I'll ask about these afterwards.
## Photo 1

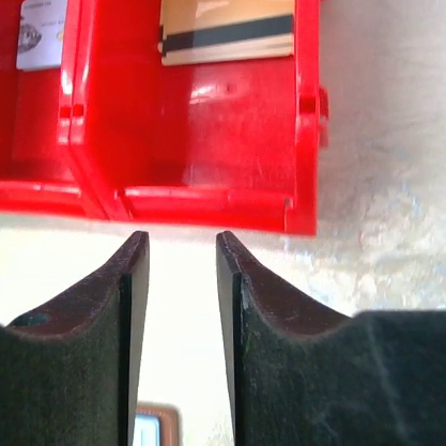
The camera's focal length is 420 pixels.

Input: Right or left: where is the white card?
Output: Left.
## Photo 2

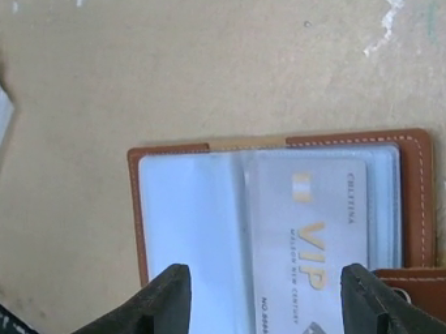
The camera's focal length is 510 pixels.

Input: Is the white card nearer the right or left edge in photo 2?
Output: Right.
